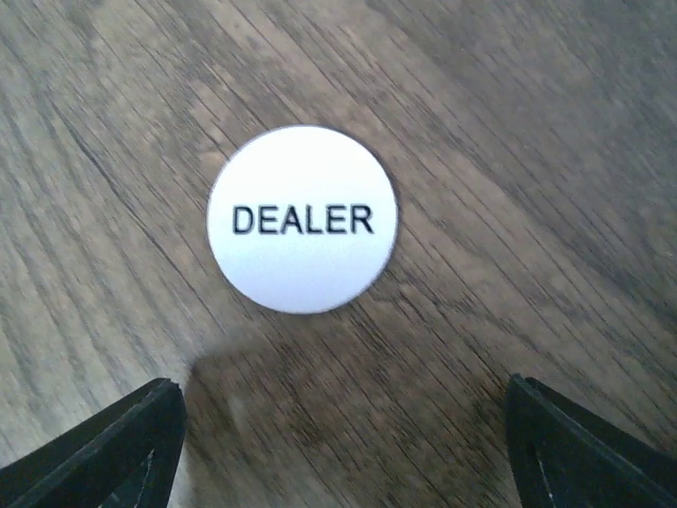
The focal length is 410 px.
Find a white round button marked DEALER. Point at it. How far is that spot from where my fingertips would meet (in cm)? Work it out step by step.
Where the fingertips would meet: at (343, 403), depth ≈ 9.5 cm
White round button marked DEALER: at (302, 211), depth ≈ 10.3 cm
Ahead = object depth − fingertip depth = 10.3 − 9.5 = 0.8 cm
Right of the fingertips ≈ -1.0 cm
Down from the fingertips ≈ -4.5 cm
Straight-line distance = √(ahead² + right² + down²) = √(0.8² + (-1.0)² + (-4.5)²) = 4.7 cm
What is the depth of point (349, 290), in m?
0.100
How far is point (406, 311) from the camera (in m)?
0.102
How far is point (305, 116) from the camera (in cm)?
10.9
